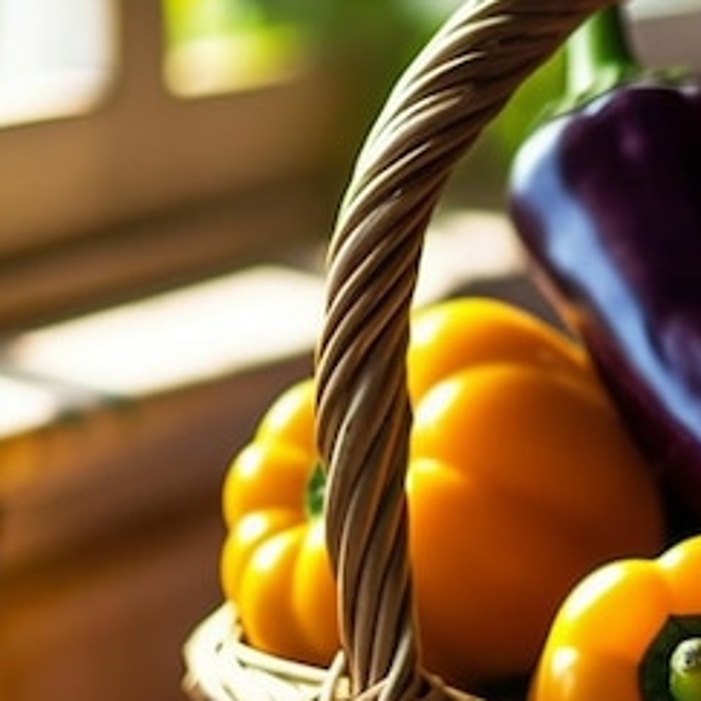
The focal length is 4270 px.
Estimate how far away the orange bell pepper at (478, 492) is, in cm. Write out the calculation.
Opposite edges: (221, 497), (660, 497)
Actual span ≈ 10.1 cm
Span in the image = 660 − 221 = 439 px
Distance = focal length × actual span ÷ span in the image = 4270 × 10.1 ÷ 439 = 98.2 cm
